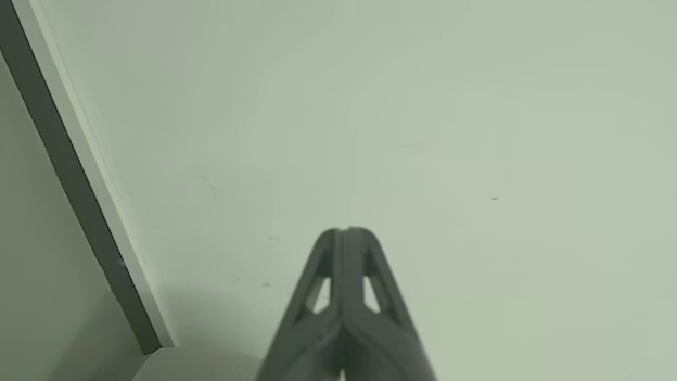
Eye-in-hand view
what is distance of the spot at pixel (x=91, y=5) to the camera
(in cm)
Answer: Estimated at 57.8 cm.
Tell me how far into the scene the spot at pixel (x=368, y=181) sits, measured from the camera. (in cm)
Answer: I'd estimate 67.8 cm.
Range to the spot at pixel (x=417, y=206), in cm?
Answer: Estimated at 69.3 cm.
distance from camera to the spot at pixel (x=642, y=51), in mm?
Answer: 583 mm, roughly.
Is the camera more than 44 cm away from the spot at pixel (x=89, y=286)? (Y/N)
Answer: Y
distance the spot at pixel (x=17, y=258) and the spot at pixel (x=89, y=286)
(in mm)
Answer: Approximately 150 mm.
